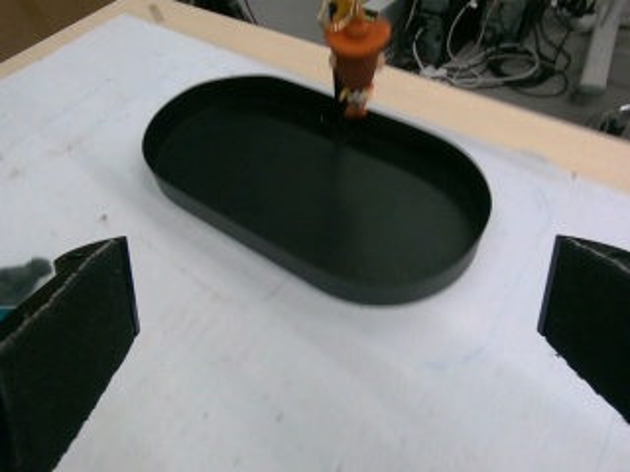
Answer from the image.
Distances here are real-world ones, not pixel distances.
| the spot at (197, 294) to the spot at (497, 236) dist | 9 in |
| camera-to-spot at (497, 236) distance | 12 in |
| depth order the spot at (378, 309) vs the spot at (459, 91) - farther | the spot at (459, 91) |
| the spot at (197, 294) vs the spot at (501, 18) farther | the spot at (501, 18) |
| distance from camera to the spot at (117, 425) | 10 in |
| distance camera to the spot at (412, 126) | 14 in |
